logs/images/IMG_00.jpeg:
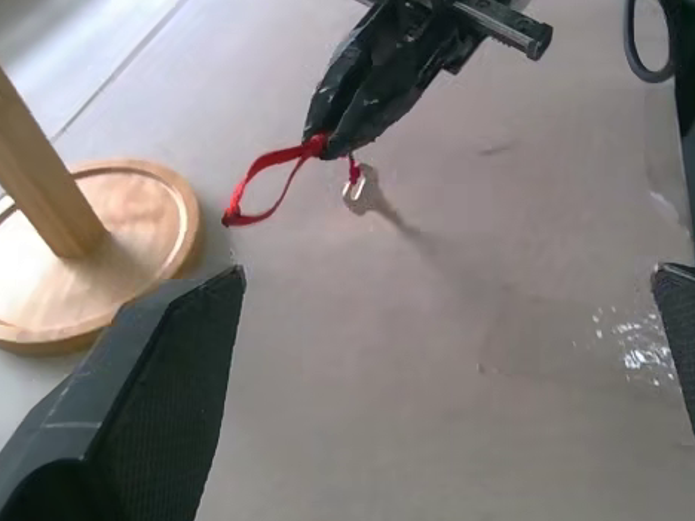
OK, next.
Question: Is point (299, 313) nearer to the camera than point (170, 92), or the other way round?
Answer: Point (299, 313).

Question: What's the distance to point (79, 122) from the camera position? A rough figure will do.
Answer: 0.42 m.

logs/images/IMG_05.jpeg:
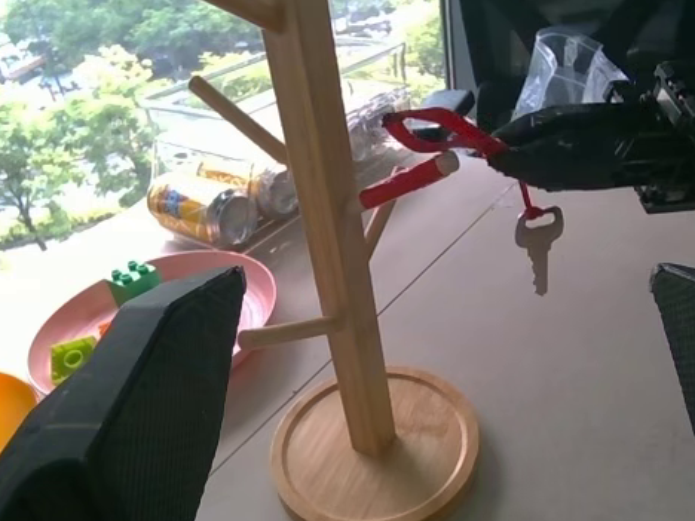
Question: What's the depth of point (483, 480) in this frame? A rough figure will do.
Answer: 0.33 m.

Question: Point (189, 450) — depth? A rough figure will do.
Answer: 0.08 m.

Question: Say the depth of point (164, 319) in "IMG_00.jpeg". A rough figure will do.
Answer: 0.07 m.

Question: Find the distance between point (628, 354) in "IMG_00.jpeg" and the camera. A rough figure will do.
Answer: 0.26 m.

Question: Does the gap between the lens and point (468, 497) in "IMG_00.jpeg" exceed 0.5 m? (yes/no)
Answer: No.

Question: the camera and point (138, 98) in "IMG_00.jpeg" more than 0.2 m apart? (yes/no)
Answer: Yes.

